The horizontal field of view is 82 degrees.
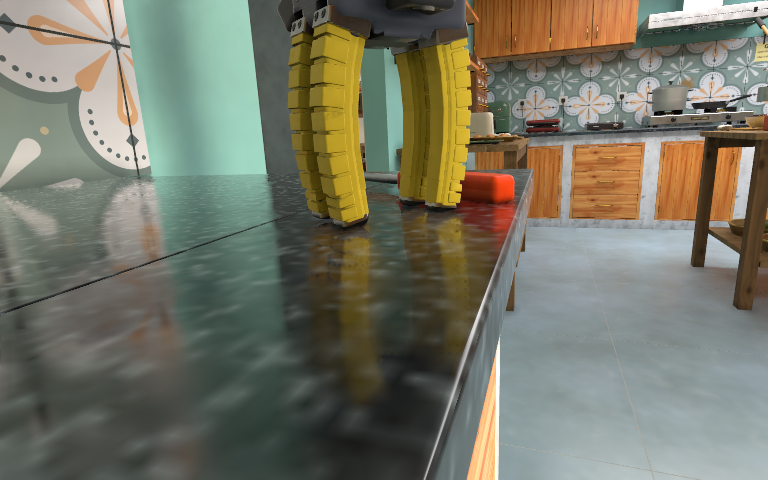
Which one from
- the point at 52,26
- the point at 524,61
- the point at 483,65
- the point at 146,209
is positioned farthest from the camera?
the point at 524,61

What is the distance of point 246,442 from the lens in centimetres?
7.8

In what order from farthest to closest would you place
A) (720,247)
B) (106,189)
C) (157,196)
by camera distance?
(720,247), (106,189), (157,196)

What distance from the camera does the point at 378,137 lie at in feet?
7.10

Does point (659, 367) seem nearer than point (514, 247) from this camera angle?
No

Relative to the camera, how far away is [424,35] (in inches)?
9.95

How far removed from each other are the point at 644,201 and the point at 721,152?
2.132 feet

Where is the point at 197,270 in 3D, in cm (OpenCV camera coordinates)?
(-7.8, 1.3, 18.6)

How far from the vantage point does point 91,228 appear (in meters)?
0.30

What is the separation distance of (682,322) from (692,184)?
2.18 m

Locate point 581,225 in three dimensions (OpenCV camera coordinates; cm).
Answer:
(180.7, -13.3, 405.0)

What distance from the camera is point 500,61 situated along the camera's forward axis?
4.49m

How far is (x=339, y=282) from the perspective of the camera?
16.1 centimetres

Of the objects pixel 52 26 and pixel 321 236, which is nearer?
pixel 321 236

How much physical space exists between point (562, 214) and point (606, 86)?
4.428 ft

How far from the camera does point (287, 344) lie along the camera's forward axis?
11.4 cm

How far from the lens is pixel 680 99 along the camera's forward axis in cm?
373.3

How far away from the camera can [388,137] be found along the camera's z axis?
2.16 metres

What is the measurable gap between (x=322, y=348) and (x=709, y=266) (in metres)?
3.41

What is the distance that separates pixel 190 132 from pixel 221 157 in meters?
0.11

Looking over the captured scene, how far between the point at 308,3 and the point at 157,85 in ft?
2.56

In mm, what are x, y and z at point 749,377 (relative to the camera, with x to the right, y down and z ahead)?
(1314, 494, 1592)

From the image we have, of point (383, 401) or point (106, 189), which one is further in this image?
point (106, 189)
